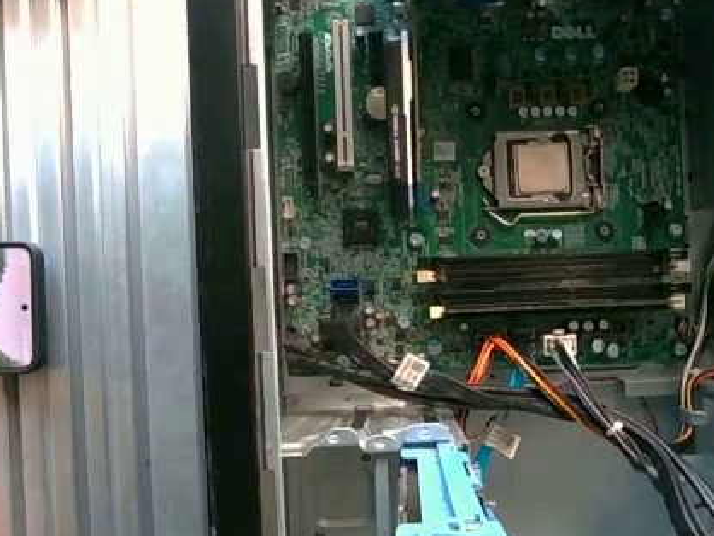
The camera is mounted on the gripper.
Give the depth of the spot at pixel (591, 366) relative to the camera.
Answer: 39.5 centimetres.
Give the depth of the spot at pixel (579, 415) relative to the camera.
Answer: 33.8 centimetres.
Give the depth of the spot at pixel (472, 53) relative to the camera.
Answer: 41.3 centimetres.
